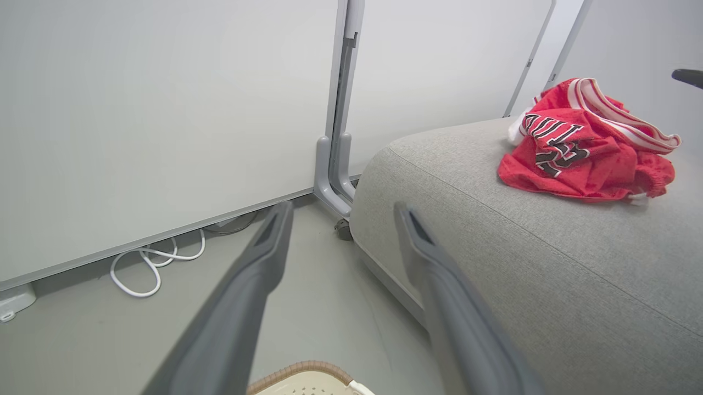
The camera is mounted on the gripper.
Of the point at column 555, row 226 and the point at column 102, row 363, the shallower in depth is the point at column 555, row 226.
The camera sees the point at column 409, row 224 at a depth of 8.6 cm.
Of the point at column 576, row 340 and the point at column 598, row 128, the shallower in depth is the point at column 576, row 340.
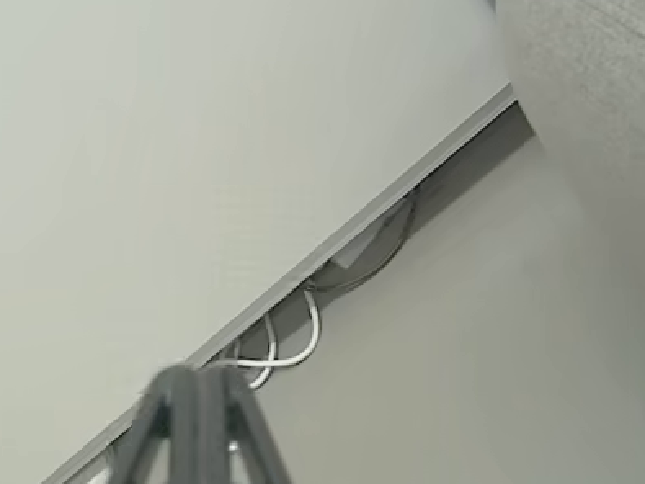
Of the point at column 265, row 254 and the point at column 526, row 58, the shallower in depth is the point at column 526, row 58.
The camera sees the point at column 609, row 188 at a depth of 38.0 cm.
